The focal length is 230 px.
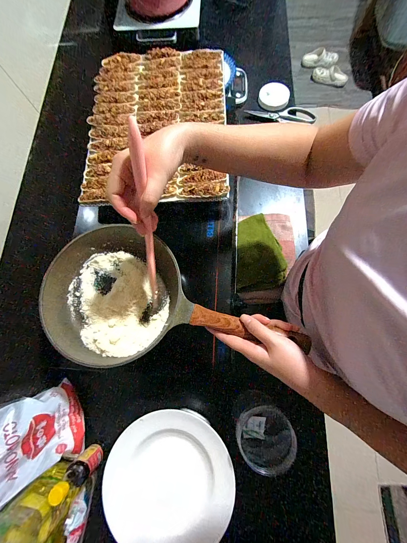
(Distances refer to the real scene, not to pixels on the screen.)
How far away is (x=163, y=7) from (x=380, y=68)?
5.554ft

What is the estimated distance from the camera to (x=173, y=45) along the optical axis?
782mm

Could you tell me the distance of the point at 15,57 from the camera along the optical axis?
916mm

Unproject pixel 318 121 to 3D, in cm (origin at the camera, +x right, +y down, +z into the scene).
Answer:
(88.5, -115.3, 175.6)

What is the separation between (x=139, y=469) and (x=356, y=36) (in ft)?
8.77

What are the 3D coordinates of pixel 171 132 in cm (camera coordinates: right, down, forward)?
(-3.9, -16.8, 27.7)

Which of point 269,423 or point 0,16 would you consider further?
point 0,16

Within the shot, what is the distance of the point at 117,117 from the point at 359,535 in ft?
7.07

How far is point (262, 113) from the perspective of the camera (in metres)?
0.69

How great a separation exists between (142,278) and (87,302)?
0.382 feet

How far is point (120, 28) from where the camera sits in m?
0.76

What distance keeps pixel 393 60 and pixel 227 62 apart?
1.66 meters

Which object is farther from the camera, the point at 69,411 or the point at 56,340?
the point at 69,411

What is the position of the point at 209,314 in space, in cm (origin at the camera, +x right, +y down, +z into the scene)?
(0.9, 6.7, 35.5)

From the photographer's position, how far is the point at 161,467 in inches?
15.74

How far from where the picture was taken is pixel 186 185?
47.9 centimetres

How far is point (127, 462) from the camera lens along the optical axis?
39.4 cm

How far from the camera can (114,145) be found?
1.722 feet

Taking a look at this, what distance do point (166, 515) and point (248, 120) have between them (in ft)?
3.07

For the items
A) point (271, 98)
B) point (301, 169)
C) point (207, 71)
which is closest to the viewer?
point (301, 169)

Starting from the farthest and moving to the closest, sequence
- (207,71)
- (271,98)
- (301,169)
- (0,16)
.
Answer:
(0,16), (271,98), (207,71), (301,169)

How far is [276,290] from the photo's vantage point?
0.54m
